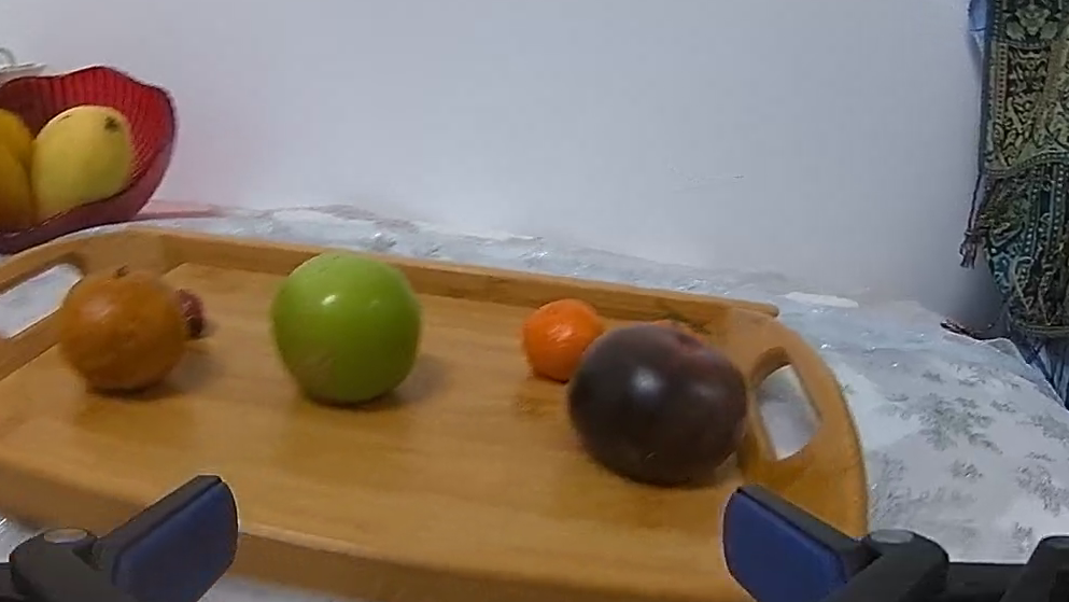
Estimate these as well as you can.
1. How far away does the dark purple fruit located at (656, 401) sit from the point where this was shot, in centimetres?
25.9 centimetres
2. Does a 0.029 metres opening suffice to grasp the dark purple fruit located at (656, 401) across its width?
no
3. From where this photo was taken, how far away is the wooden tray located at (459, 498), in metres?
0.257 metres
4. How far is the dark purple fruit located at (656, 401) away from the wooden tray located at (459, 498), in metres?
0.072 metres
